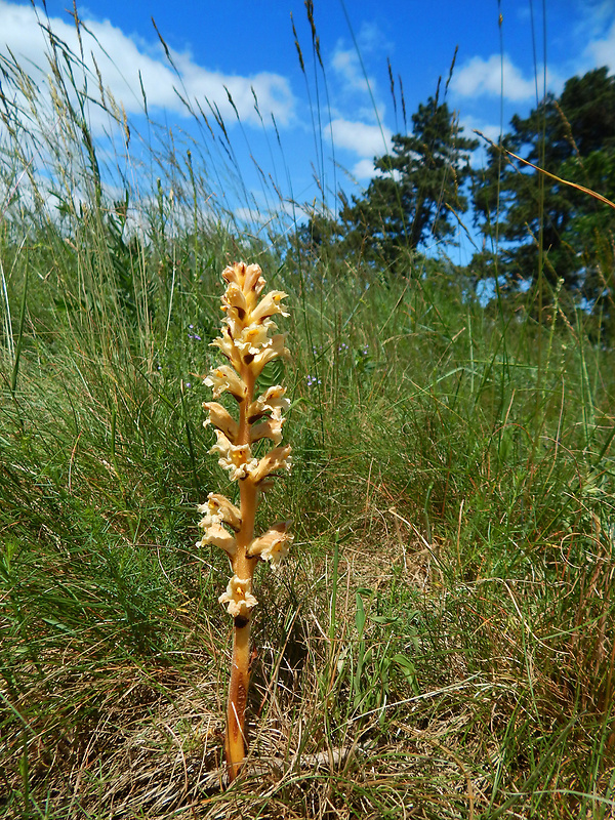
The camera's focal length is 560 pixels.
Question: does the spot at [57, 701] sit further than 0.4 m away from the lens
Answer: No.

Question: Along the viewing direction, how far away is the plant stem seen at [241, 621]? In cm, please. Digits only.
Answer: 25.5

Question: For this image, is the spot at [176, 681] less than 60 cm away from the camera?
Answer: Yes.

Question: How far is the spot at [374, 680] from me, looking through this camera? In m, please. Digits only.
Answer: 0.288

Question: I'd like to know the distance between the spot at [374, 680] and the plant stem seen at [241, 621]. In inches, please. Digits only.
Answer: 3.3

